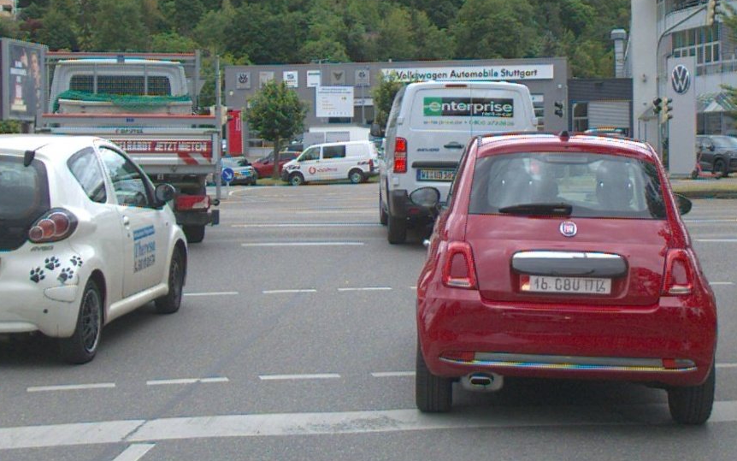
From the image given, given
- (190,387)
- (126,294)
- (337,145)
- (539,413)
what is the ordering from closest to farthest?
(539,413) < (190,387) < (126,294) < (337,145)

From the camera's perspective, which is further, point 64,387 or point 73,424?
point 64,387

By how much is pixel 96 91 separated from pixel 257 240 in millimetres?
2880

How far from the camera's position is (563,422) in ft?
24.4

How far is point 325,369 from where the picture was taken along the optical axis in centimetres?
891

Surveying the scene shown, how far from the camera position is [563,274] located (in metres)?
6.98

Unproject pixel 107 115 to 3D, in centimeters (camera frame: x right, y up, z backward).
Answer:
(-332, 139, -1757)

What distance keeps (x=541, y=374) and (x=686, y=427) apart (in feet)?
2.86

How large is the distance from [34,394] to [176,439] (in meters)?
1.49

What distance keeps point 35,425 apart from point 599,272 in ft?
9.99

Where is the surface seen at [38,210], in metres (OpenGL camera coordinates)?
(-2.02, 0.12, -8.49)

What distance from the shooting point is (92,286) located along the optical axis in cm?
914

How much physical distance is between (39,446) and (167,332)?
3.64m

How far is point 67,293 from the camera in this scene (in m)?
8.49

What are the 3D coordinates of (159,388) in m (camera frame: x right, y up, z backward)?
(-1.24, -0.89, -8.29)

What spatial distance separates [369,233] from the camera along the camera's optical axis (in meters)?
19.2

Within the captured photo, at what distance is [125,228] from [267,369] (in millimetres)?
1632

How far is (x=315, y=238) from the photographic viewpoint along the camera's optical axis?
61.6ft

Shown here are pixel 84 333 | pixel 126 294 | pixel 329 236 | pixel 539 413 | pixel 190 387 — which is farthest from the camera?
pixel 329 236

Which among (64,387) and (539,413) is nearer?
(539,413)

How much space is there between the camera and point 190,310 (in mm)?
11563

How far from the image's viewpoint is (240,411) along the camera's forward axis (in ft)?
25.1

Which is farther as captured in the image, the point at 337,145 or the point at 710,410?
the point at 337,145
